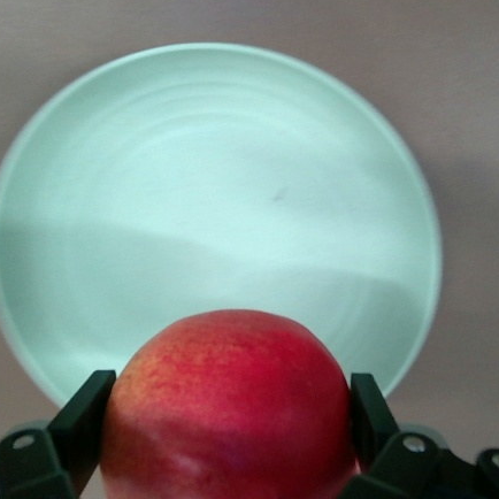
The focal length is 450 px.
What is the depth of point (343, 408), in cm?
12.7
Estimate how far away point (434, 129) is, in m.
0.226
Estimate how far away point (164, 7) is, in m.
0.212
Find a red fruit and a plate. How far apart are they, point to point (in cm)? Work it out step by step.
Red fruit: at (229, 407), depth ≈ 11.0 cm
Plate: at (198, 177), depth ≈ 23.0 cm
Gap across the image ≈ 7.4 cm
Depth gap = 23.0 - 11.0 = 12.0 cm
Distance = sqrt(gap across the image^2 + depth gap^2) = sqrt(7.4^2 + 12.0^2) = 14.1 cm
